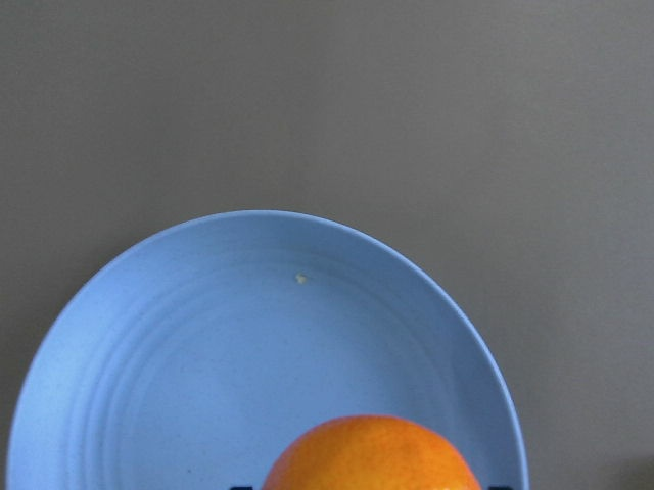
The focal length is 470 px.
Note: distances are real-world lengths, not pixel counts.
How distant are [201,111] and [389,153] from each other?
10.7 centimetres

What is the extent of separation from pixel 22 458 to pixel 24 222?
12.6 cm

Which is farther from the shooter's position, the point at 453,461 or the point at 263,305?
the point at 263,305

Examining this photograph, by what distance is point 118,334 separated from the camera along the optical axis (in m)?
0.234

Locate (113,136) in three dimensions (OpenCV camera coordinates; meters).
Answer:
(-0.121, -0.061, 0.267)

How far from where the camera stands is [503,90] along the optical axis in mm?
244

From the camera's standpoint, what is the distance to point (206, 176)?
257 millimetres

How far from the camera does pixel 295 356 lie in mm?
233

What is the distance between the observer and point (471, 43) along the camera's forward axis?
0.249 m

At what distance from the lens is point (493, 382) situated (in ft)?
0.653

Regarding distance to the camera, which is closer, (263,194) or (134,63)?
(263,194)

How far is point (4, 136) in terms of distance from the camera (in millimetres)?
276

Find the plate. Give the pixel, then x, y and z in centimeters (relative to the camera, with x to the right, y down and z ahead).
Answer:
[204,348], at (-6.2, 5.3, 23.9)

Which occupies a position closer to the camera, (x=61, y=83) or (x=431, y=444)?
(x=431, y=444)

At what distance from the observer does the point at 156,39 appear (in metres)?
0.273

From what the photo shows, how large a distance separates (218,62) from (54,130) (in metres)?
0.103

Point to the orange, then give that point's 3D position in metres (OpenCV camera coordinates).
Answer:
(373, 454), at (0.013, 0.059, 0.132)

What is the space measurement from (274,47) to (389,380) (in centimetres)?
18.8

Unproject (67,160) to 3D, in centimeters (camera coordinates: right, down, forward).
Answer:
(-14.8, -4.7, 26.8)
